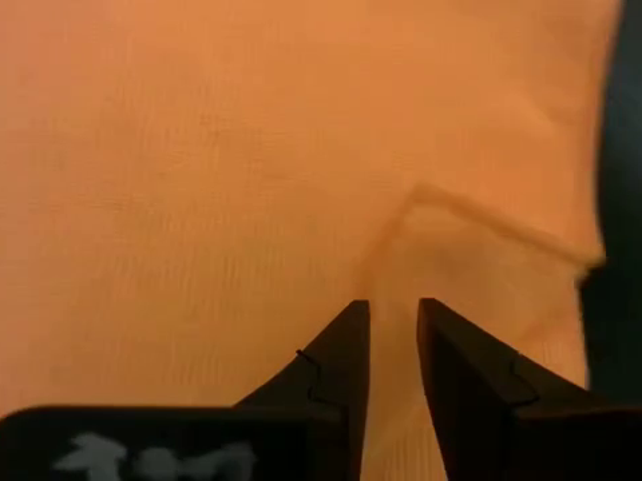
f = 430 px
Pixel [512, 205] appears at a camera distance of 134 mm.
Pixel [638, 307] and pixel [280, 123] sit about 130 mm from each other.
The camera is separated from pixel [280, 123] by 127 mm.
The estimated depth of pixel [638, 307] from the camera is 135 mm.
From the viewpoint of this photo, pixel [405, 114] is 134 mm away.
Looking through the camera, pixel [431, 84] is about 138 mm away.
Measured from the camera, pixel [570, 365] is 125 mm away.
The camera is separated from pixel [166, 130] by 121 mm.
